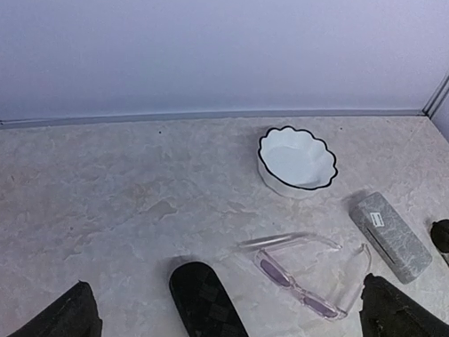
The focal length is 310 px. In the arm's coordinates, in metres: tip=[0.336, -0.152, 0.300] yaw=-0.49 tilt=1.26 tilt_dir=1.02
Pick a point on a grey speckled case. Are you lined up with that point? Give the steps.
Grey speckled case: pixel (388, 233)
Spot straight below the gripper: below the image
Error right in the image ≈ 0.309 m
Error up in the image ≈ 0.184 m
Image right, in the arm's axes = (cos(yaw), sin(yaw)) = (cos(-0.49), sin(-0.49)) = (0.882, -0.471)
Image up, in the arm's axes = (-sin(yaw), cos(yaw)) = (0.471, 0.882)
Move = error right × image right + error up × image up = 0.309 × (0.882, -0.471) + 0.184 × (0.471, 0.882) = (0.359, 0.017) m
Goal = tip + move = (0.336, -0.152) + (0.359, 0.017) = (0.695, -0.135) m
Distance to move = √(0.359² + 0.017²) = 0.359 m
Lined up (within 0.02 m)? 0.359 ≥ 0.02, so no
